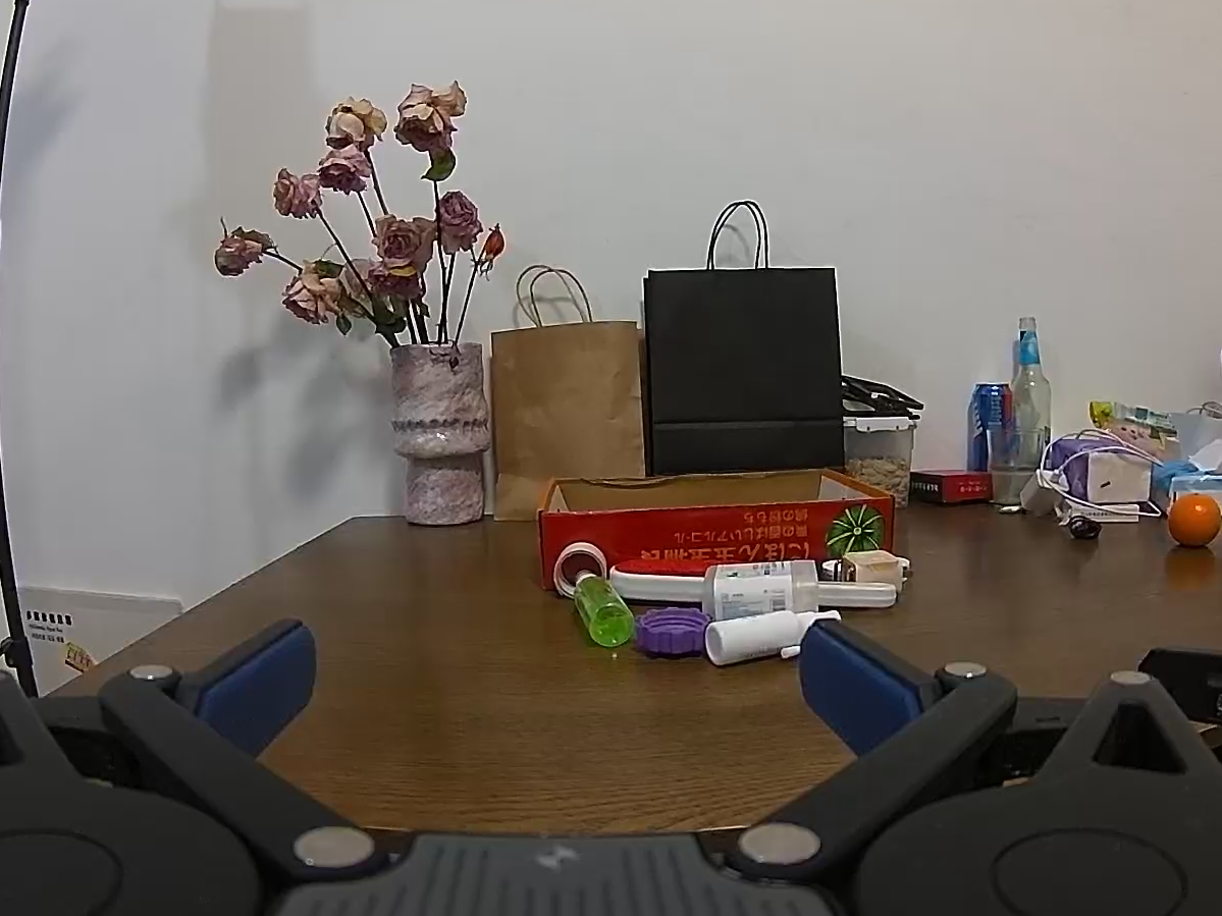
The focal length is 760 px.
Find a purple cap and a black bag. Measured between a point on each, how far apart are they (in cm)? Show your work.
Purple cap: pixel (670, 636), depth ~ 48.8 cm
Black bag: pixel (742, 370), depth ~ 96.3 cm
Offset across the image ~ 27.2 cm
Depth offset = 96.3 - 48.8 = 47.5 cm
Distance = sqrt(offset across the image**2 + depth offset**2) = sqrt(27.2**2 + 47.5**2) = 54.7 cm
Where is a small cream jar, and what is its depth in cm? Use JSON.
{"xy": [868, 570], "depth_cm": 57.5}
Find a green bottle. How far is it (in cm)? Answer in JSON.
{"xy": [603, 609], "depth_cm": 52.1}
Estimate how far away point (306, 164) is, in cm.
109.8
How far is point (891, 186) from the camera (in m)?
1.033
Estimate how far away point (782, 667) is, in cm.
46.1
